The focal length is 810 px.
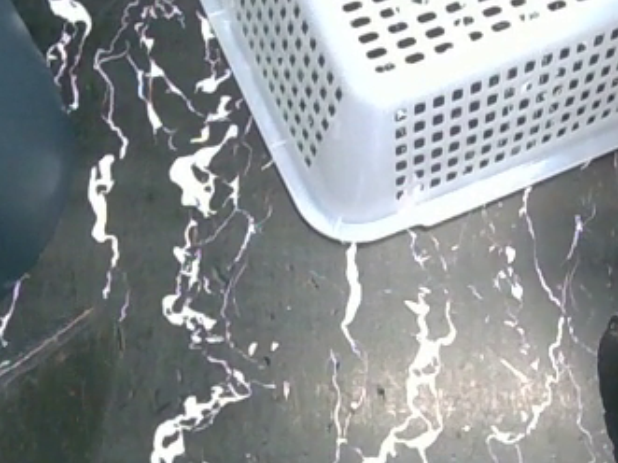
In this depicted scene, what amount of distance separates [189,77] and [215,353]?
0.170 m

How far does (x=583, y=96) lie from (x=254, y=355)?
0.748ft

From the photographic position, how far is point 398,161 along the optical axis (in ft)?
1.342

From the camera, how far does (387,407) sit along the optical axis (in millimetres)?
431

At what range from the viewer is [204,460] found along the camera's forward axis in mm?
423

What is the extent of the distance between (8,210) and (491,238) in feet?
0.851

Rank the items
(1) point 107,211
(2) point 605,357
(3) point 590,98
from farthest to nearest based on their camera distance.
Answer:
(1) point 107,211, (3) point 590,98, (2) point 605,357

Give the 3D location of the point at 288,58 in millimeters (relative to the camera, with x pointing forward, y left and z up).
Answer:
(428, 10, 91)

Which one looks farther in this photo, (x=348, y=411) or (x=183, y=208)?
(x=183, y=208)

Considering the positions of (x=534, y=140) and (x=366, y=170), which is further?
(x=534, y=140)

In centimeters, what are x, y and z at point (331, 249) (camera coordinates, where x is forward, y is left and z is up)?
(45.9, -1.4, -1.0)

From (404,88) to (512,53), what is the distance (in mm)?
58

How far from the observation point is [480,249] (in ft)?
1.503

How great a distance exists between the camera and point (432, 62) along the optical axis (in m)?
0.381

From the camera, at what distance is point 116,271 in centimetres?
45.6

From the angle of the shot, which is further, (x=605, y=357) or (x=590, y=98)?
(x=590, y=98)

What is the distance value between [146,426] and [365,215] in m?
0.161

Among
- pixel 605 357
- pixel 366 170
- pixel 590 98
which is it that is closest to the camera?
pixel 605 357

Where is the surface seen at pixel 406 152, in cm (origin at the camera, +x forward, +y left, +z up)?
(40.5, -5.0, 4.0)

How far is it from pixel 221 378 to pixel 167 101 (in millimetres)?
169

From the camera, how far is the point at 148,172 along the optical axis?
0.475 meters

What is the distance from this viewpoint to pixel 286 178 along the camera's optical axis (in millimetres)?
470

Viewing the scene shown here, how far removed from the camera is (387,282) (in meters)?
0.453
